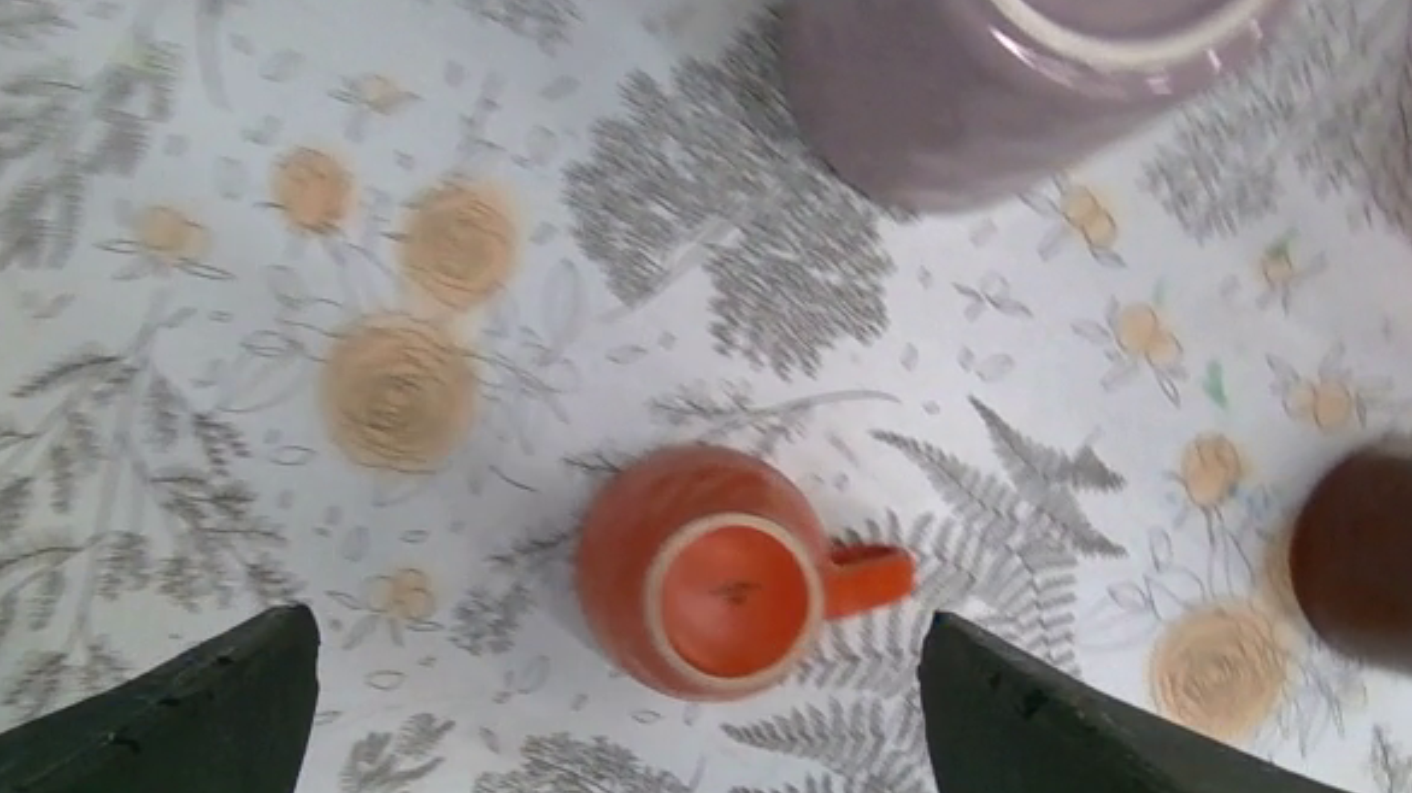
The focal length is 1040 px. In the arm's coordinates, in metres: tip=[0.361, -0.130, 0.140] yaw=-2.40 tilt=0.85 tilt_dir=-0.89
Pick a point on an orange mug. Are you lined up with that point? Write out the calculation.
Orange mug: pixel (709, 572)
Going straight down, the gripper lands at: (591, 575)
Offset right in the picture ~ 0.025 m
Offset up in the picture ~ 0.003 m
Picture right, in the arm's axes = (cos(yaw), sin(yaw)) = (cos(-2.40), sin(-2.40)) = (-0.737, -0.675)
Picture up, in the arm's axes = (-sin(yaw), cos(yaw)) = (0.675, -0.737)
Move = offset right * picture right + offset up * picture up = 0.025 * (-0.737, -0.675) + 0.003 * (0.675, -0.737) = (-0.016, -0.019) m
Goal = tip + move = (0.361, -0.130) + (-0.016, -0.019) = (0.345, -0.149) m
Length of the move = sqrt((-0.016)**2 + (-0.019)**2) = 0.025 m
Lined up (within 0.02 m)? 0.025 >= 0.02, so no
